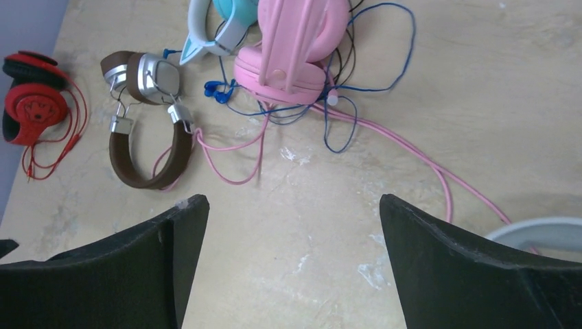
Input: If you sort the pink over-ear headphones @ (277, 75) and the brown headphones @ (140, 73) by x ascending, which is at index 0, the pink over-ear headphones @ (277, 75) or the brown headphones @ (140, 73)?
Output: the brown headphones
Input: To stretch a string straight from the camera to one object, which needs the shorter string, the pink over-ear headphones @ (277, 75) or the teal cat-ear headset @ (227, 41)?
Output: the pink over-ear headphones
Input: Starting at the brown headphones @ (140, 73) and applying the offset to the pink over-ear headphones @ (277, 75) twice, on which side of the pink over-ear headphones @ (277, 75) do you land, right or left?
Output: right
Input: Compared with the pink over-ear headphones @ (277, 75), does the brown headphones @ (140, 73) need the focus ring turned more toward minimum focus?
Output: no
